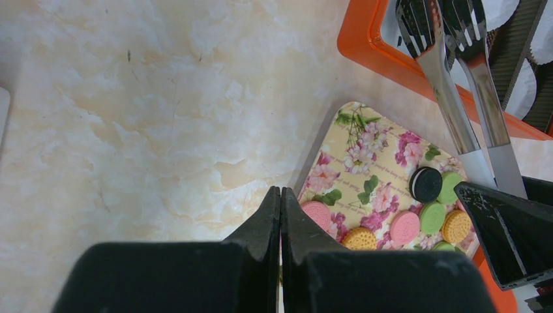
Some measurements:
Question: Camera distance of the spot at (437,94)? Answer in mm.
Answer: 226 millimeters.

Question: Tell me how much more distant the spot at (338,226) is than the spot at (62,247). Answer in mm.
Answer: 92 millimeters.

Question: Which sits further from the lens, the spot at (504,260) or the spot at (60,206)?
Answer: The spot at (60,206).

Question: camera to the spot at (199,174) distance pls
Answer in mm.
Answer: 264 millimeters.

Question: How far would I have to move to get from the spot at (199,174) to the spot at (60,206) in a straight line? Answer in mm.
Answer: 113 millimeters.

Question: Give an estimate of the distance between the spot at (437,94) and the spot at (62,247). Answer in mm.
Answer: 336 millimeters.

Question: In this image, is the spot at (92,29) over 92 millimeters away from the camera? Answer yes or no.
Answer: Yes.

